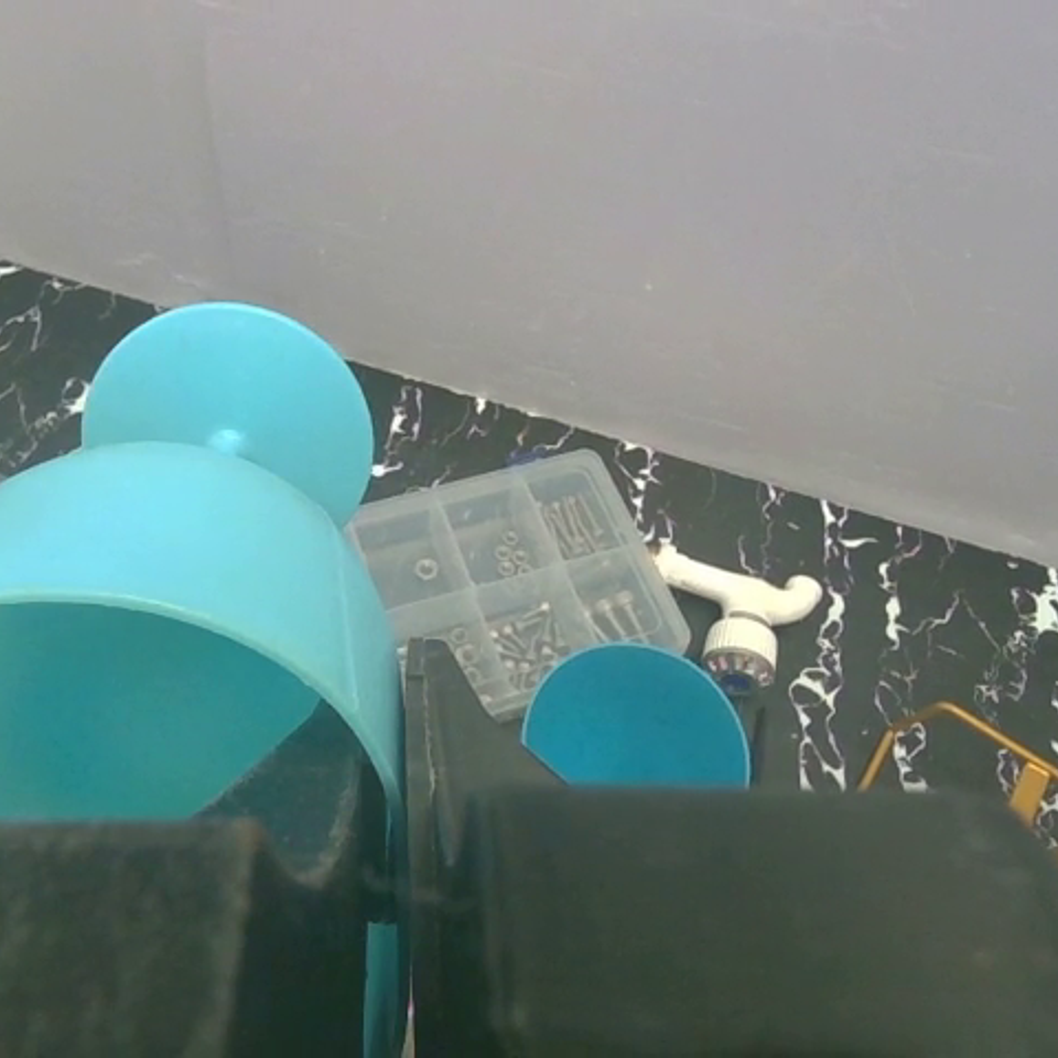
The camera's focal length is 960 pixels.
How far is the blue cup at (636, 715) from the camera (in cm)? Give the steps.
Physical size ≈ 7.7 cm
Endpoints: (527, 715), (737, 715)
Apparent size = 737 - 527 = 210 px
Depth = focal length × physical size / apparent size = 960 × 7.7 / 210 = 35.2 cm
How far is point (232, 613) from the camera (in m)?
0.099
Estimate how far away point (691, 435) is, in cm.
60.3
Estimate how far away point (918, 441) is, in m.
0.549
